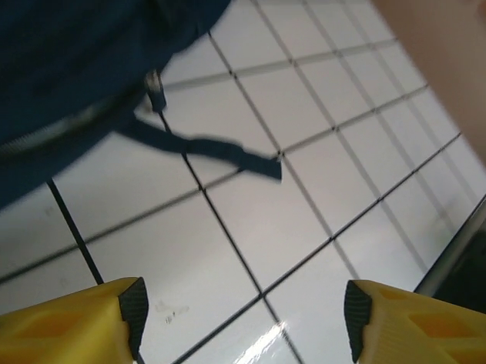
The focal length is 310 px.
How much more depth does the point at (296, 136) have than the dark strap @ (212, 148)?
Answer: 5.8 cm.
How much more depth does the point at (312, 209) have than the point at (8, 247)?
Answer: 12.4 cm.
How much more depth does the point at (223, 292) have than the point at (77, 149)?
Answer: 4.3 cm.
